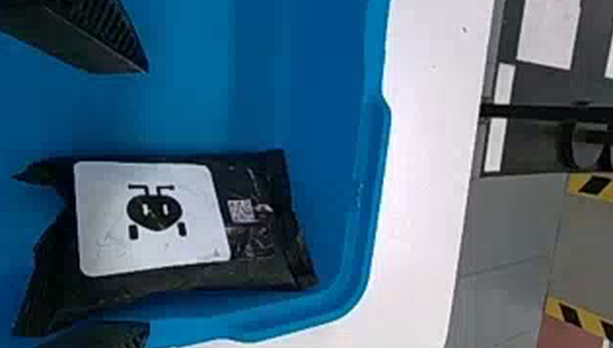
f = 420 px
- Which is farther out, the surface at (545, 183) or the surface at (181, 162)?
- The surface at (545, 183) is farther.
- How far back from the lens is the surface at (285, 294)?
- Somewhere near 0.223 m.
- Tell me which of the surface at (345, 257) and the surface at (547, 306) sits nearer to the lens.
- Closer: the surface at (345, 257)
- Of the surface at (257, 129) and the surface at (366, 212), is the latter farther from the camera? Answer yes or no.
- No.
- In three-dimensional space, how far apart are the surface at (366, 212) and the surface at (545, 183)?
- About 2.008 m apart.
